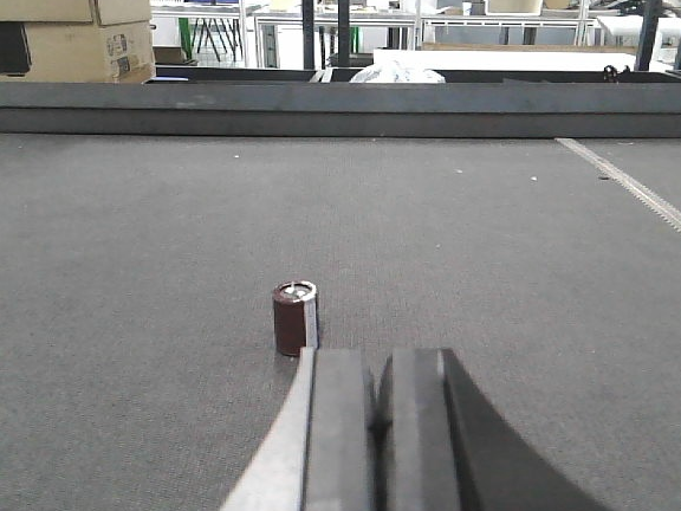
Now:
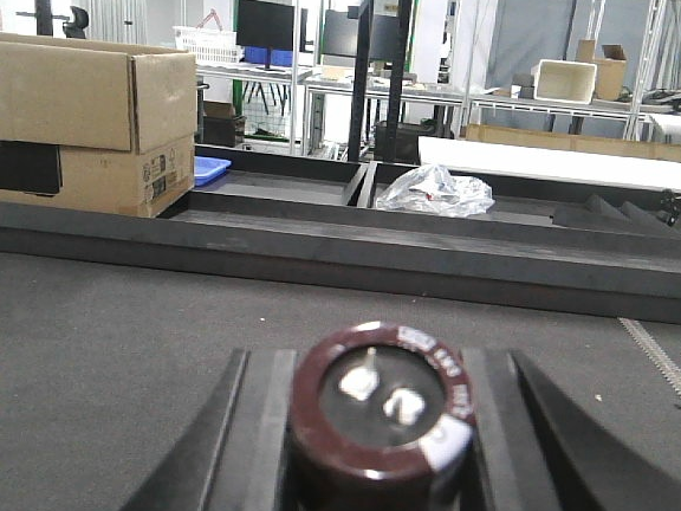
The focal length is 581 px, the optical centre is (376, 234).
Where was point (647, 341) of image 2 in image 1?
[579, 147]
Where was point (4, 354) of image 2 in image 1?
[6, 186]
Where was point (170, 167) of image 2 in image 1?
[131, 49]
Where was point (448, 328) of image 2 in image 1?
[404, 152]
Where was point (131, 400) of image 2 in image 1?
[129, 203]
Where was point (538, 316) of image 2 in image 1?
[484, 140]
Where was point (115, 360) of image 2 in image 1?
[108, 184]
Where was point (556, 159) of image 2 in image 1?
[506, 56]
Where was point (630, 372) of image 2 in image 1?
[563, 164]
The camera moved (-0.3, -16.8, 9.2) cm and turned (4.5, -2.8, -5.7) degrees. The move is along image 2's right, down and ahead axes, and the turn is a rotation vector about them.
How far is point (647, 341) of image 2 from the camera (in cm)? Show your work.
Match in image 1: (579, 147)
Lens distortion: small
Corrected for the turn = (579, 147) rotated by (-4.5, 2.8, 5.7) degrees = (615, 214)
Shift in y = 214 - 341 = -127 px
Pixels from centre = 214 - 234 = -20 px
Depth = (focal length × move down - pixels from centre × move ahead) / shift = (581 × (-16.8) - (-20) × 9.2) / (-127) = (-9760.8 - (-184)) / (-127) = -9576.8 / (-127) = 75.4 cm
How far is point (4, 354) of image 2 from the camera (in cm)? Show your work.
Match in image 1: (6, 186)
Lens distortion: small
Corrected for the turn = (6, 186) rotated by (-4.5, 2.8, 5.7) degrees = (51, 199)
Shift in y = 199 - 354 = -155 px
Pixels from centre = 199 - 234 = -35 px
Depth = (focal length × move down - pixels from centre × move ahead) / shift = (581 × (-16.8) - (-35) × 9.2) / (-155) = (-9760.8 - (-322)) / (-155) = -9438.8 / (-155) = 60.9 cm
